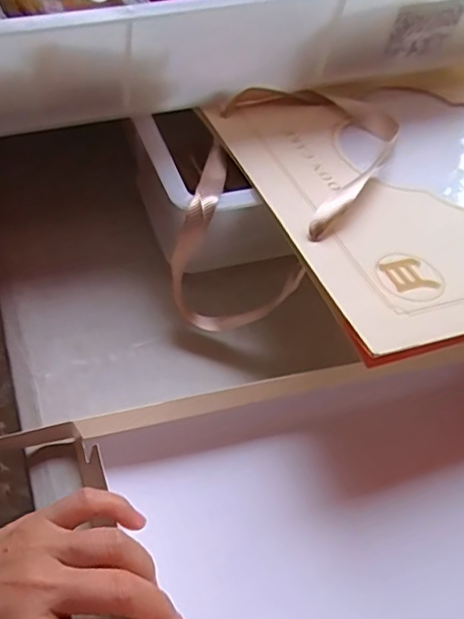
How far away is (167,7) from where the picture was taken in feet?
1.287

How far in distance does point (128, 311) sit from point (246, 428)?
14.3cm

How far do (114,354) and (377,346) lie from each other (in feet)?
0.665

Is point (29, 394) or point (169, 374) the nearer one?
point (29, 394)

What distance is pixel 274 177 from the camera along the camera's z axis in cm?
43.4

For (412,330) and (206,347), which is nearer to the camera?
(412,330)

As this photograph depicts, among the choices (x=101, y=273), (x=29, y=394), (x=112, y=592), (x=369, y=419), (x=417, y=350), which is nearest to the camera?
(x=112, y=592)

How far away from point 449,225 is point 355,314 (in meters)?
0.125

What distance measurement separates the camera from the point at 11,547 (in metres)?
0.259

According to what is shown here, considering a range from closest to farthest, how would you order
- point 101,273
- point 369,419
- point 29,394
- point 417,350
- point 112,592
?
1. point 112,592
2. point 417,350
3. point 29,394
4. point 369,419
5. point 101,273

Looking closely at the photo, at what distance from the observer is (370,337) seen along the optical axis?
348mm

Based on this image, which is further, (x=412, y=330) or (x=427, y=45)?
(x=427, y=45)

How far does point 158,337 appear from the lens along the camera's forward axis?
45.8 cm

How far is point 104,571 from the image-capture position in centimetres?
25.2

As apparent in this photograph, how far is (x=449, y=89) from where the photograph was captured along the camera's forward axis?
568 millimetres

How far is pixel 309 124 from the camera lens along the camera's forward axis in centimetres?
50.9

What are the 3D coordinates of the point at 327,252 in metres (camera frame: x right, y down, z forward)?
(0.062, -0.037, 0.395)

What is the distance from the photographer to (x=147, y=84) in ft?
1.450

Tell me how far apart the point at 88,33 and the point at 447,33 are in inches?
12.92

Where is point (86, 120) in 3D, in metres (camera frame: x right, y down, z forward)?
(-0.121, -0.153, 0.448)

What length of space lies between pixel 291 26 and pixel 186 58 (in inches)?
3.38

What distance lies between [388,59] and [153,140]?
23.3 cm

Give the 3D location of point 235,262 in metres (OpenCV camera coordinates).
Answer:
(0.000, -0.039, 0.498)
